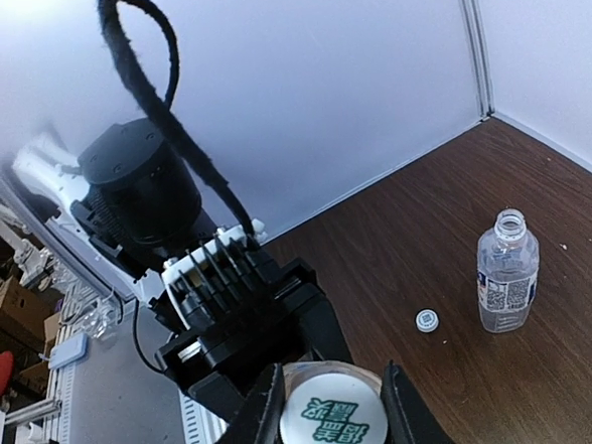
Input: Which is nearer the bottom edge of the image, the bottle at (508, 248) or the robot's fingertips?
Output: The robot's fingertips are closer to the bottom edge than the bottle at (508, 248).
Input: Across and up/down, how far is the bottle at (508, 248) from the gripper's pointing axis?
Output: The gripper should go 17.1 cm to the right and 7.2 cm down.
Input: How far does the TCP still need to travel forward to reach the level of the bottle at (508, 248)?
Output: 18.8 cm in the pointing direction.
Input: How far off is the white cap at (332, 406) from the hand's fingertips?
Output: Close to 1.3 cm.
